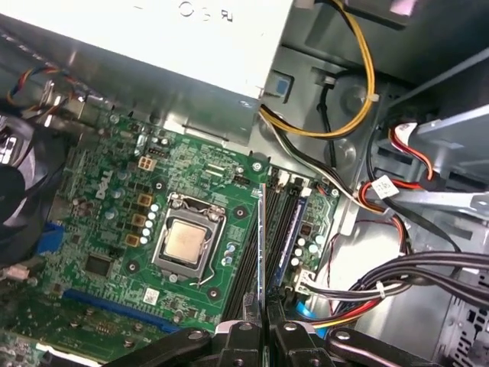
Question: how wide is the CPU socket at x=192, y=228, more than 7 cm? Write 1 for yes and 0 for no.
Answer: 0

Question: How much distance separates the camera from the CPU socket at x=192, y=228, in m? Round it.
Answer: 0.26 m

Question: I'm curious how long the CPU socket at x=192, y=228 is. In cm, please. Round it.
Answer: 7 cm

